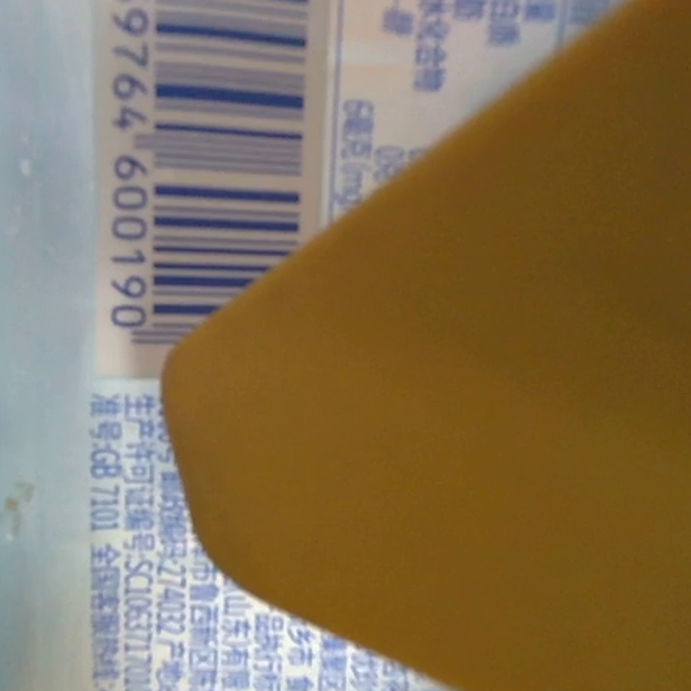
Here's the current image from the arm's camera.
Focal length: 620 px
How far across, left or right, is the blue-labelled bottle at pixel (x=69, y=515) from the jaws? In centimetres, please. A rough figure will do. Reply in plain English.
Measured left/right from the fingertips, the blue-labelled bottle at pixel (x=69, y=515) sits 2 cm left.
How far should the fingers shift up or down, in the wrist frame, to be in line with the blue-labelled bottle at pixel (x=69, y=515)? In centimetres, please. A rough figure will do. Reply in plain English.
In the gripper's frame, the blue-labelled bottle at pixel (x=69, y=515) sits relative to its pointing line, up or down, at 3 cm up.
